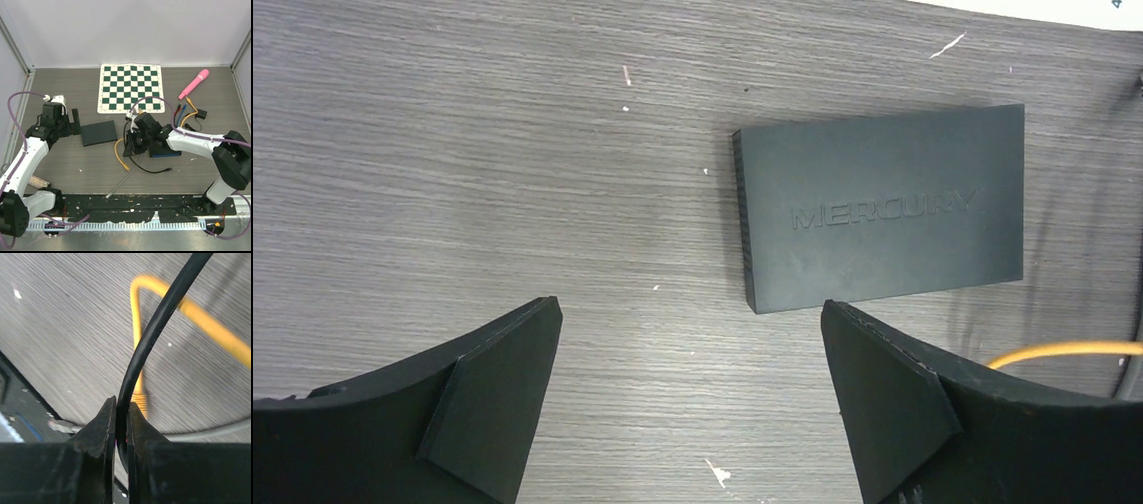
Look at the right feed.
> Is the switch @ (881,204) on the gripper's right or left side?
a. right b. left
a
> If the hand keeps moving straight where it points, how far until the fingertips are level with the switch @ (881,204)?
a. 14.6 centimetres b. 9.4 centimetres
b
